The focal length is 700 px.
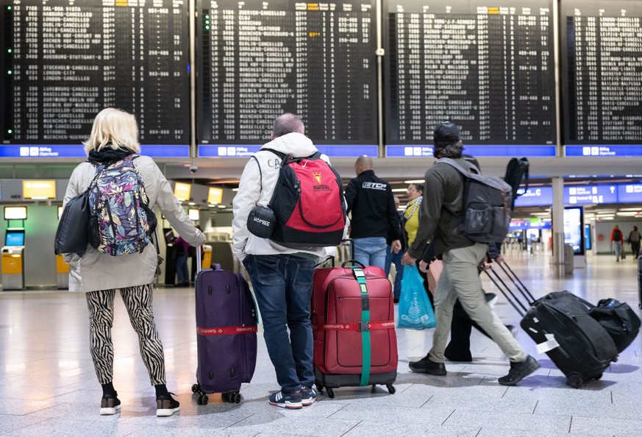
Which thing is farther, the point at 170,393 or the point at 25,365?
the point at 25,365

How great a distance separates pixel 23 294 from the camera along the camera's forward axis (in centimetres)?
1234

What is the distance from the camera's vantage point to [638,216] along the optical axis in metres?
38.9

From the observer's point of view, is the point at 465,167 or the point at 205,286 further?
the point at 465,167

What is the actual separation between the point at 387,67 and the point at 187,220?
7098 millimetres

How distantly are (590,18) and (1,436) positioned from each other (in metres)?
9.84

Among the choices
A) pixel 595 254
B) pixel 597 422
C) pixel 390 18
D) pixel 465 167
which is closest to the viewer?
pixel 597 422

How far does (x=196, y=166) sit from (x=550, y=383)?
8189 millimetres

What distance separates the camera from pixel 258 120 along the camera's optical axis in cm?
989

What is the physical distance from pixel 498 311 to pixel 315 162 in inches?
194

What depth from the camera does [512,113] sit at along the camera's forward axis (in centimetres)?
1030

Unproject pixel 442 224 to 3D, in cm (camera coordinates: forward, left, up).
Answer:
(398, -69, -4)

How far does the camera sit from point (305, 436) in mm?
2807

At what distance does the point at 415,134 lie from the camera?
33.2 ft

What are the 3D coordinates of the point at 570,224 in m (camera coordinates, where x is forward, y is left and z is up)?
(18.20, -6.44, -0.14)

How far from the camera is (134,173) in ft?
10.6

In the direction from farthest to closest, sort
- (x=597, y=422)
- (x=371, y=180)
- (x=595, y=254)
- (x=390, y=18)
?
(x=595, y=254)
(x=390, y=18)
(x=371, y=180)
(x=597, y=422)

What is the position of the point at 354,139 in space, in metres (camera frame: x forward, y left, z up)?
(10.01, -0.48, 1.12)

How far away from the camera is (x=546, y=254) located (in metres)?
37.6

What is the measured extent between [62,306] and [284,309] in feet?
22.8

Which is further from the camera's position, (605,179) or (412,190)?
(605,179)

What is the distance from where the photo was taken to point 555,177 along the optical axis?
1312 cm

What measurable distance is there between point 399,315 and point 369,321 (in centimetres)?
278
